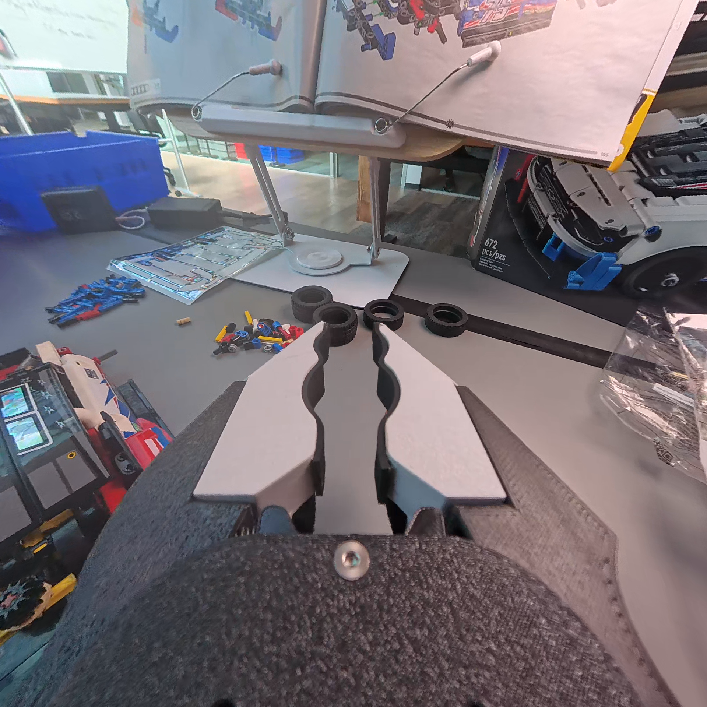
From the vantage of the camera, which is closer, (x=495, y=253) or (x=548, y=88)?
(x=548, y=88)

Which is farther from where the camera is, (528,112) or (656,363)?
(656,363)

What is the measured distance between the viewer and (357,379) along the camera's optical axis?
0.255 m

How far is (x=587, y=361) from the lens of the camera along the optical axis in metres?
0.280

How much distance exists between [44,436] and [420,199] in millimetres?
3583

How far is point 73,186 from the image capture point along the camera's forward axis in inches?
18.00

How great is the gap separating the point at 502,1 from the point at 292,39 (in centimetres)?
16.0

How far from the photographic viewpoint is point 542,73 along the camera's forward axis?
22.0 centimetres

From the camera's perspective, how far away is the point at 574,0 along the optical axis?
0.678ft

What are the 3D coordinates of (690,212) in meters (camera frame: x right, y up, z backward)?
(0.284, 0.119, -0.250)

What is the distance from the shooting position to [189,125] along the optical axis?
12.42 inches

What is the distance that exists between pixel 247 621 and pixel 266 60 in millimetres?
375

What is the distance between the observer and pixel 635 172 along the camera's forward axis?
0.262 m

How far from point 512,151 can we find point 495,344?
214 millimetres

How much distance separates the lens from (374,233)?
14.40 inches

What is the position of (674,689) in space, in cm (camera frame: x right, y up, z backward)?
(13.5, -14.1, -12.5)

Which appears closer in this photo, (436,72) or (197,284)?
(436,72)
